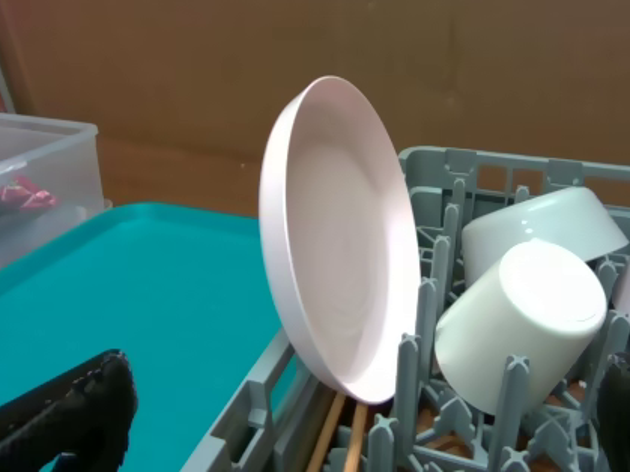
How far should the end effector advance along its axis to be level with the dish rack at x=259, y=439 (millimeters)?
Something like 72 mm.
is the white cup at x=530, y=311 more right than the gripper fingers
Yes
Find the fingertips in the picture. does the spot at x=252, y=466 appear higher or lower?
The spot at x=252, y=466 is lower in the picture.
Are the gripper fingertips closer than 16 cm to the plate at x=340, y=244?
No
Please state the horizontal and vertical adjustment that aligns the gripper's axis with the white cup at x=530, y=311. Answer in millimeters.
In the tool frame, pointing the fingers straight at the white cup at x=530, y=311 calls for a shift of 77 mm right and 72 mm down.
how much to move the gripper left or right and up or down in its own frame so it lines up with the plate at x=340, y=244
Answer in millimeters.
The sideways and vertical offset from the gripper's axis to the plate at x=340, y=244 is 16 mm left and 80 mm down.
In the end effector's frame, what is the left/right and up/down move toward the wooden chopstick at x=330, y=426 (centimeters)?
You'd move 2.0 cm left and 15.4 cm down.
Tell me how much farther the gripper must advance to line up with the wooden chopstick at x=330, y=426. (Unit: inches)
4.7 in forward.
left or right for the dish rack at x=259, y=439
Pretty sure it's left.
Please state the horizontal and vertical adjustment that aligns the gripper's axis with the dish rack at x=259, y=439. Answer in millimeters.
It's 45 mm left and 106 mm down in the gripper's frame.
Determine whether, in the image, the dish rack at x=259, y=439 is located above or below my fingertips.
The dish rack at x=259, y=439 appears below the fingertips in the image.
